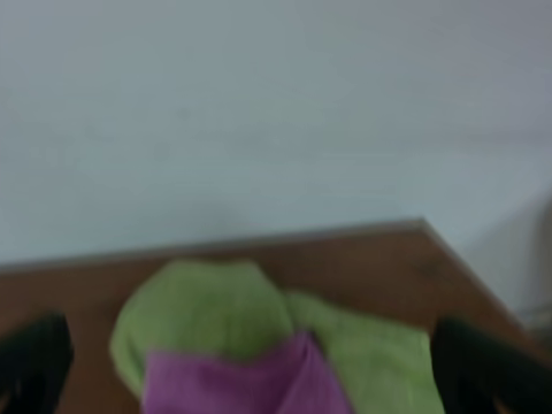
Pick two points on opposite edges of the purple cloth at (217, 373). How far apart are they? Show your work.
Real size ≈ 15.3 cm
Opposite edges: (146, 373), (332, 373)
Size in the image = 332 − 146 = 186 px
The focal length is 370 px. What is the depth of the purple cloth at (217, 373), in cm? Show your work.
Distance = focal length × real size ÷ size in the image = 370 × 15.3 ÷ 186 = 30.4 cm
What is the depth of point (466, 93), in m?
0.479
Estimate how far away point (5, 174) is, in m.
0.374
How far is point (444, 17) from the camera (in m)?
0.409
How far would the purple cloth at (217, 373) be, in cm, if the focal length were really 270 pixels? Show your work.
Distance = focal length × real size ÷ size in the image = 270 × 15.3 ÷ 186 = 22.2 cm
